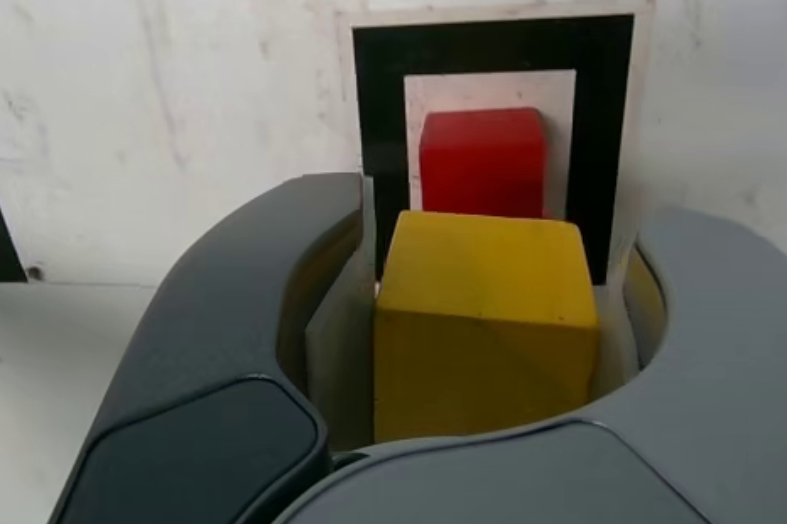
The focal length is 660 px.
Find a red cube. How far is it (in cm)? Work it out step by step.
Position in the image: (482, 158)
Opposite edges: (421, 163), (544, 163)
Span in the image = 544 - 421 = 123 px
Real span ~ 4.0 cm
Distance = focal length * real span / span in the image = 660 * 4.0 / 123 = 21.5 cm
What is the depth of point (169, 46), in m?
0.251
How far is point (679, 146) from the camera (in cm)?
24.1
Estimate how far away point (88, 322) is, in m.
0.326
